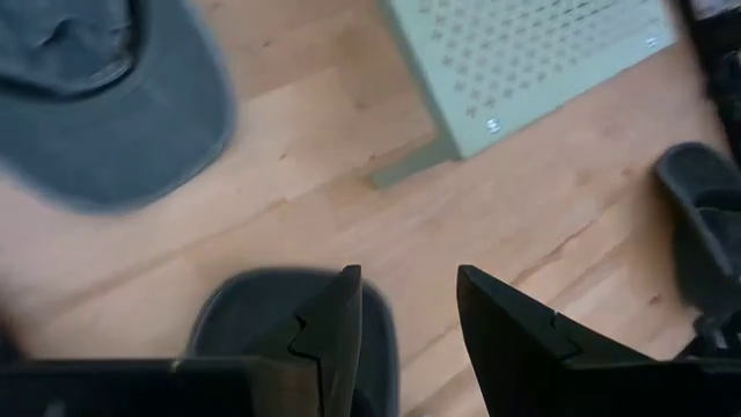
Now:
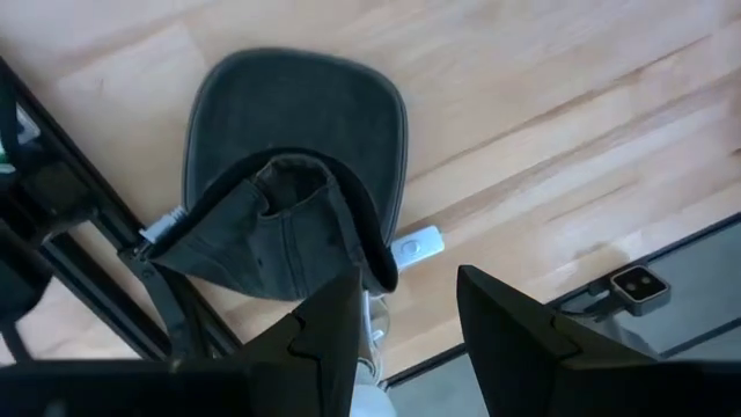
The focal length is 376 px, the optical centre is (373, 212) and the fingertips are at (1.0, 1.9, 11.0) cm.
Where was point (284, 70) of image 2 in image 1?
[276, 285]
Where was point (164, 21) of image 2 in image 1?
[170, 256]
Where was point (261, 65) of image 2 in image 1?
[257, 284]
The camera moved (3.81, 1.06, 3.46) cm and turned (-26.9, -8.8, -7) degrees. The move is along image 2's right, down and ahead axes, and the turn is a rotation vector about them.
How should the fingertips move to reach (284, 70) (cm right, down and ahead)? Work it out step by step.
Same point in image 1: (276, 285)
Lens distortion: small
Corrected for the turn = (276, 285) rotated by (26.9, 8.8, 7) degrees = (338, 96)
Disparity in x = 338 - 284 = 54 px
Pixels from centre = 338 - 373 = -35 px
Depth = (focal length × move right - pixels from centre × move ahead) / disparity = (376 × 3.81 - (-35) × 3.46) / 54 = (1432.56 - (-121.1)) / 54 = 1553.66 / 54 = 28.8 cm
Right of the camera = (x - centre x) × depth / focal length = (284 - 373) × 28.8 / 376 = -6.8 cm
Down from the camera = (y - centre y) × depth / focal length = (70 - 212) × 28.8 / 376 = -10.9 cm
Offset = (right, down, depth) - fingertips = (-6.8, -10.9, 28.8) - (1.0, 1.9, 11.0) = (-7.8, -12.8, 17.8) cm
If I closed now, would that point be between the fingertips? no
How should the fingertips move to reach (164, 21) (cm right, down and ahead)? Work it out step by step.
Same point in image 1: (170, 256)
Lens distortion: small
Corrected for the turn = (170, 256) rotated by (26.9, 8.8, 7) degrees = (236, 54)
Disparity in x = 236 - 164 = 72 px
Pixels from centre = 236 - 373 = -137 px
Depth = (focal length × move right - pixels from centre × move ahead) / disparity = (376 × 3.81 - (-137) × 3.46) / 72 = (1432.56 - (-474.02)) / 72 = 1906.58 / 72 = 26.5 cm
Right of the camera ≈ -14.9 cm
Down from the camera ≈ -13.7 cm
Offset = (right, down, depth) - fingertips = (-14.9, -13.7, 26.5) - (1.0, 1.9, 11.0) = (-15.9, -15.6, 15.5) cm
If I closed now, would that point be between the fingertips? no
